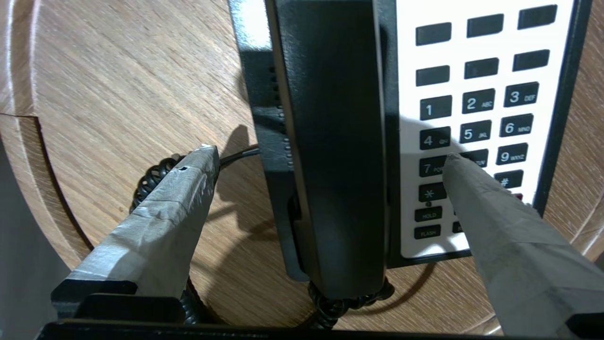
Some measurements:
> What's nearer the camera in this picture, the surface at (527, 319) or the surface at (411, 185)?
surface at (527, 319)
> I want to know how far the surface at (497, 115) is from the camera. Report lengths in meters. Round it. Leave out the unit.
0.13
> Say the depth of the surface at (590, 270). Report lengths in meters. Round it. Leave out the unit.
0.07
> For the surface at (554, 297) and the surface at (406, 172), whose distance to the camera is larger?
surface at (406, 172)
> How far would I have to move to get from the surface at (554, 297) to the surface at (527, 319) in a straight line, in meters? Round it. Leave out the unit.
0.01
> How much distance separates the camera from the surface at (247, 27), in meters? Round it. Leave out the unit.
0.13
